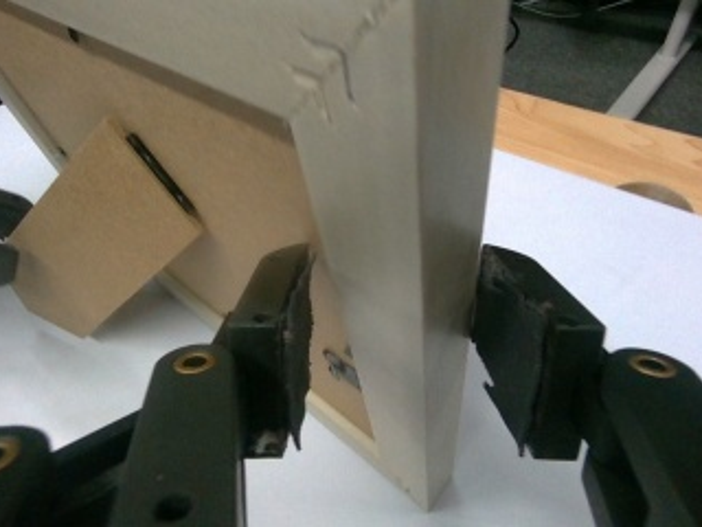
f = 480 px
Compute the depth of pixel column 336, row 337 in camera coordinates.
It's about 149 millimetres away.
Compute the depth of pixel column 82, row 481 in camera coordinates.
It's about 62 millimetres away.
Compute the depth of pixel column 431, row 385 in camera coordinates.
It's about 100 millimetres away.
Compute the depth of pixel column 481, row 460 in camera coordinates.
It's about 203 millimetres away.
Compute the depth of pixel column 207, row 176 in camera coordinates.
It's about 143 millimetres away.
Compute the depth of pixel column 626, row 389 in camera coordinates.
It's about 63 millimetres away.
